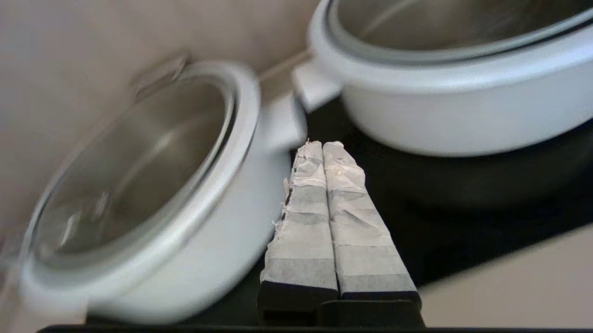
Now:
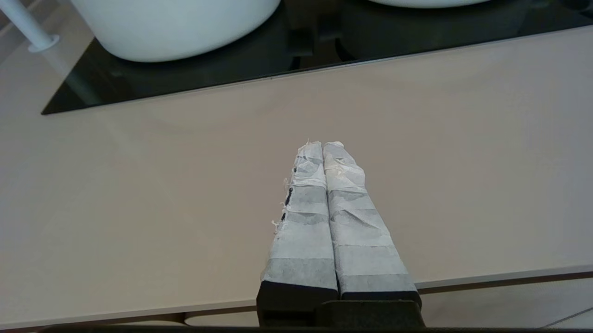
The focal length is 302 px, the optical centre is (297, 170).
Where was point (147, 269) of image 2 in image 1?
out of view
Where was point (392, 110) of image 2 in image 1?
out of view
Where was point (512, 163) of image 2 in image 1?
out of view
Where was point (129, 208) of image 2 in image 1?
out of view
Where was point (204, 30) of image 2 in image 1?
[211, 280]
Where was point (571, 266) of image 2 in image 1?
out of view
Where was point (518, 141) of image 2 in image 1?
out of view
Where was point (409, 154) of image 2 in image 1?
out of view
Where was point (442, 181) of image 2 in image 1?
out of view
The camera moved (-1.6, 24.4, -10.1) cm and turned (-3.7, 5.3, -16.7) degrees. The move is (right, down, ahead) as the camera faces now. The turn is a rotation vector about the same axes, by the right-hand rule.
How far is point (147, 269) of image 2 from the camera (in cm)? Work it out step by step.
Same point in image 1: out of view, so can't triangulate
Depth: about 23.6 cm
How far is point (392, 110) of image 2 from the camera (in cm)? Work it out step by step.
Same point in image 1: out of view, so can't triangulate
Depth: about 30.8 cm
